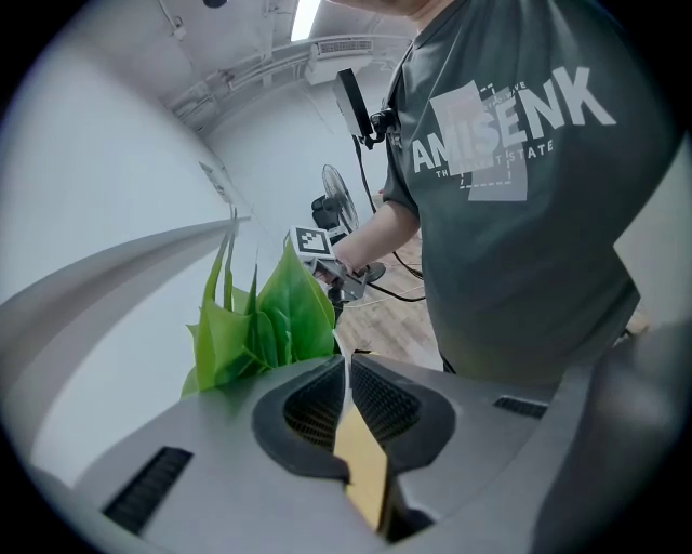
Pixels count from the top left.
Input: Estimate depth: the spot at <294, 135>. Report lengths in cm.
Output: Somewhere near 202.9 centimetres.
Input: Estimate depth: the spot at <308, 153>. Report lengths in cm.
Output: Somewhere near 218.9 centimetres.
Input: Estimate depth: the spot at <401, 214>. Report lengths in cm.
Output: Somewhere near 30.1 centimetres.
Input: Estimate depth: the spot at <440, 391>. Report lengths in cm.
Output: Somewhere near 5.1 centimetres.
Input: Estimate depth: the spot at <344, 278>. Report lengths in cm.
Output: Somewhere near 27.1 centimetres.
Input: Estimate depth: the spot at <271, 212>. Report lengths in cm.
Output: Somewhere near 232.0 centimetres.
